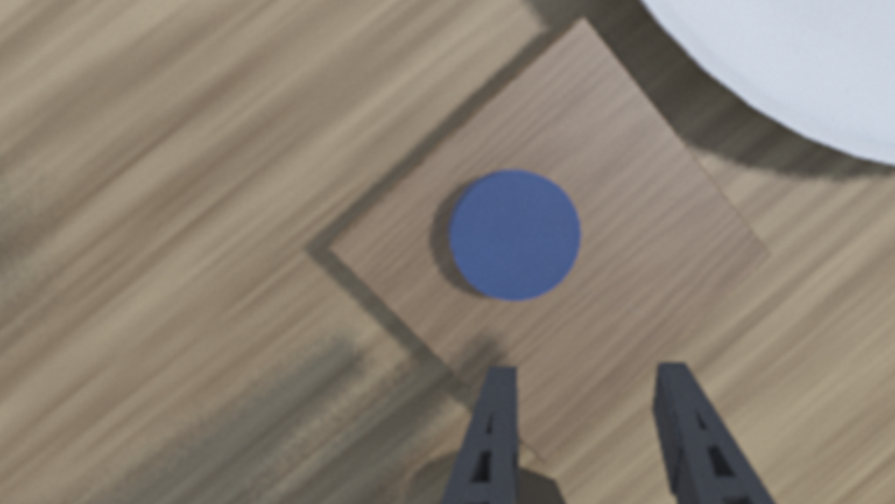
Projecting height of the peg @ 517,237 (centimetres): 0.8
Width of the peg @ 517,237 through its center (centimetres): 2.9
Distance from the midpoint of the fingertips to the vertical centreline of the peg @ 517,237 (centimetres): 2.2
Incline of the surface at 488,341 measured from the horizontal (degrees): 0
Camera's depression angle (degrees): 79
